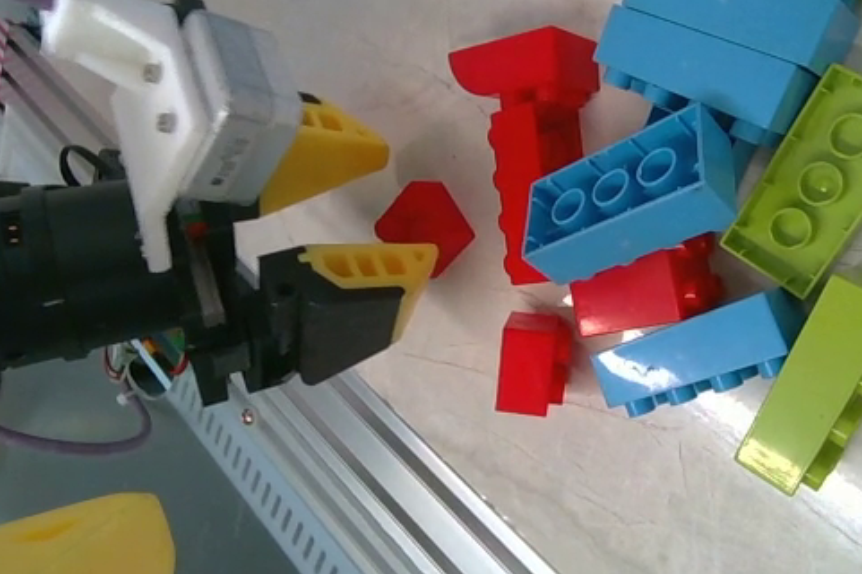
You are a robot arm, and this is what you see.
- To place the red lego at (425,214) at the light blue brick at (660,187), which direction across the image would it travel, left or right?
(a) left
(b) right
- b
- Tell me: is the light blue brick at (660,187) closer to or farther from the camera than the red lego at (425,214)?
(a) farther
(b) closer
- b
